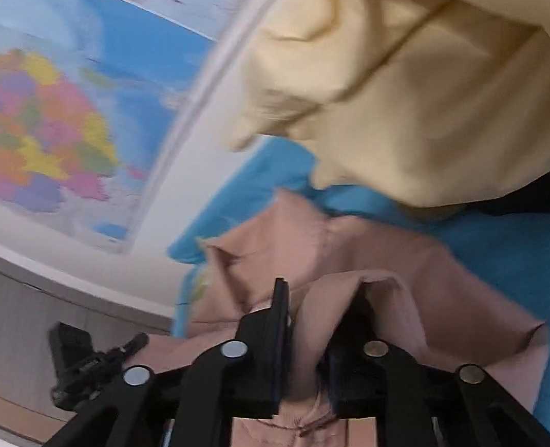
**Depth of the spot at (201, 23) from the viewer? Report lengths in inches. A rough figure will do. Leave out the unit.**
9

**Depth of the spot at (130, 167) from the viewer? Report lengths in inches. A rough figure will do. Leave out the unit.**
18

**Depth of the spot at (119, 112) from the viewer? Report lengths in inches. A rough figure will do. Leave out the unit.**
13

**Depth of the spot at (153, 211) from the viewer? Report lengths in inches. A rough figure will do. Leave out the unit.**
23

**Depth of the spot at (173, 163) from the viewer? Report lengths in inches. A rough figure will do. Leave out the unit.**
17

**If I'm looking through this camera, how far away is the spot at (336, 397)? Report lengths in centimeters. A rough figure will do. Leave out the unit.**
6

